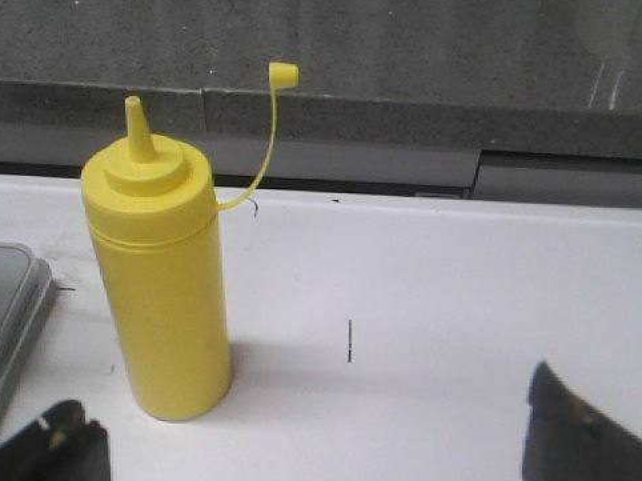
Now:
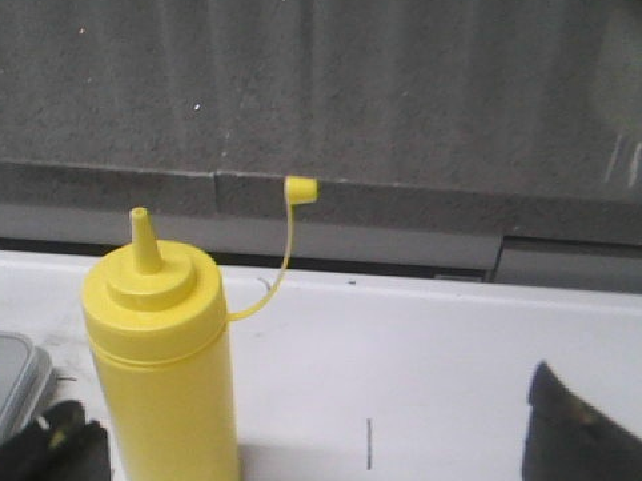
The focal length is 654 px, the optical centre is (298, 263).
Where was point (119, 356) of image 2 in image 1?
[115, 240]
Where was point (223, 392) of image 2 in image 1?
[213, 280]
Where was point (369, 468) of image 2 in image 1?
[349, 361]
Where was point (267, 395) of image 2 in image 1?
[256, 300]
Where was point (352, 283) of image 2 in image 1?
[336, 200]
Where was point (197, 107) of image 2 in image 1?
[184, 27]
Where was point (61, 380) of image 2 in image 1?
[61, 289]
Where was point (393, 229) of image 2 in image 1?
[377, 146]
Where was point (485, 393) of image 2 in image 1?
[461, 296]
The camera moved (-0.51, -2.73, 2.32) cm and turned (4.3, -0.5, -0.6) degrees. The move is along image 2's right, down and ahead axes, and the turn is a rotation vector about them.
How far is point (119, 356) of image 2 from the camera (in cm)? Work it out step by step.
Same point in image 1: (115, 240)
Lens distortion: small
Without the rotation = (115, 240) rotated by (-4.3, 0.5, 0.6) degrees = (121, 287)
Shift in y = 287 − 356 = -69 px
Pixels from centre = 287 − 263 = 24 px
Depth = (focal length × move down − pixels from centre × move ahead) ÷ shift = (654 × (-2.73) − 24 × 2.32) ÷ (-69) = (-1785.42 − 55.68) ÷ (-69) = -1841.1 ÷ (-69) = 26.7 cm
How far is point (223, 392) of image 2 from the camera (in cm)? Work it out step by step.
Same point in image 1: (213, 280)
Lens distortion: small
Without the rotation = (213, 280) rotated by (-4.3, 0.5, 0.6) degrees = (218, 328)
Shift in y = 328 − 392 = -64 px
Pixels from centre = 328 − 263 = 65 px
Depth = (focal length × move down − pixels from centre × move ahead) ÷ shift = (654 × (-2.73) − 65 × 2.32) ÷ (-64) = (-1785.42 − 150.8) ÷ (-64) = -1936.22 ÷ (-64) = 30.3 cm
